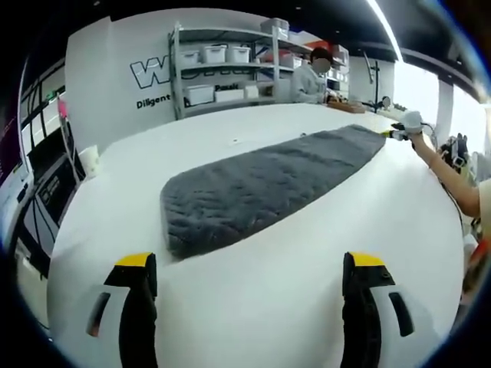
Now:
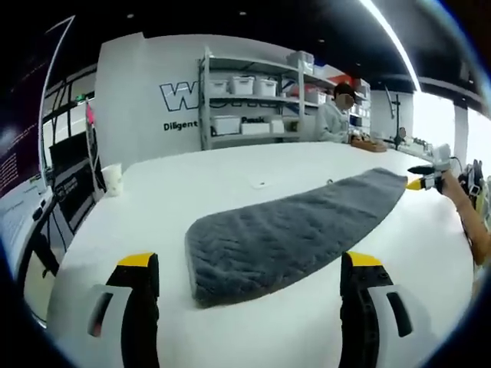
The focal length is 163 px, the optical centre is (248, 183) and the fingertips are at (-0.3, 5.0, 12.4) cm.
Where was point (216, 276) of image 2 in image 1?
[189, 225]
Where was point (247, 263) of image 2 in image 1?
[220, 210]
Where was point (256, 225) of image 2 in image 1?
[228, 175]
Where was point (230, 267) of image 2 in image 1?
[203, 215]
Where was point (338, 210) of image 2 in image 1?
[313, 159]
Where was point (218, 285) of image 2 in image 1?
[191, 233]
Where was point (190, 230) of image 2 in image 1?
[165, 188]
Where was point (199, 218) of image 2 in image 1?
[173, 177]
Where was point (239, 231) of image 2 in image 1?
[212, 183]
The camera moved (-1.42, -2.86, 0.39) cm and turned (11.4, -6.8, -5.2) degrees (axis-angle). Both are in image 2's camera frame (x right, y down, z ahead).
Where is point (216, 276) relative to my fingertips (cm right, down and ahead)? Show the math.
Match in image 1: (189, 225)
Lens distortion: too large to triangulate
Estimated depth ≈ 15.0 cm
Right of the camera ≈ -3.3 cm
Down from the camera ≈ 9.8 cm
Offset = (right, down, depth) - fingertips = (-3.3, 9.8, 15.0) - (-0.3, 5.0, 12.4) = (-3.0, 4.8, 2.6) cm
Is that point where the fingertips would close? no
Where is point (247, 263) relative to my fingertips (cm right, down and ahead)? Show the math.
Match in image 1: (220, 210)
Lens distortion: too large to triangulate
Estimated depth ≈ 17.5 cm
Right of the camera ≈ -0.1 cm
Down from the camera ≈ 9.3 cm
Offset = (right, down, depth) - fingertips = (-0.1, 9.3, 17.5) - (-0.3, 5.0, 12.4) = (0.2, 4.3, 5.1) cm
Is that point where the fingertips would close? no
